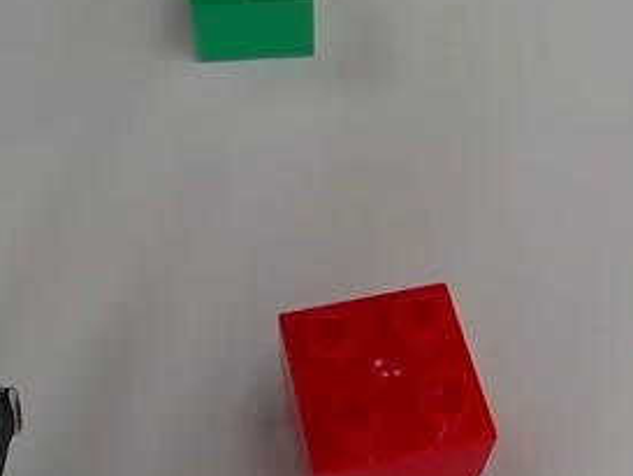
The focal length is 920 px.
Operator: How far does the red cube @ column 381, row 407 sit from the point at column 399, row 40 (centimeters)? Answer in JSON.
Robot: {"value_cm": 12.7}
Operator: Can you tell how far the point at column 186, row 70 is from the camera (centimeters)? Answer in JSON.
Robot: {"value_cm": 24.1}
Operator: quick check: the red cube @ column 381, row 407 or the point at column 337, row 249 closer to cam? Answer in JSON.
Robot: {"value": "red cube @ column 381, row 407"}
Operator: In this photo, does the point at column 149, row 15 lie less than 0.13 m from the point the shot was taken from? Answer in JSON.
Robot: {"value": false}
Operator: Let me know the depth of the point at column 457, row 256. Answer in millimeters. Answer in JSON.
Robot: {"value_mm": 205}
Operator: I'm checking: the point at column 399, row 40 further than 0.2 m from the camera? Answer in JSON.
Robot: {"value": true}
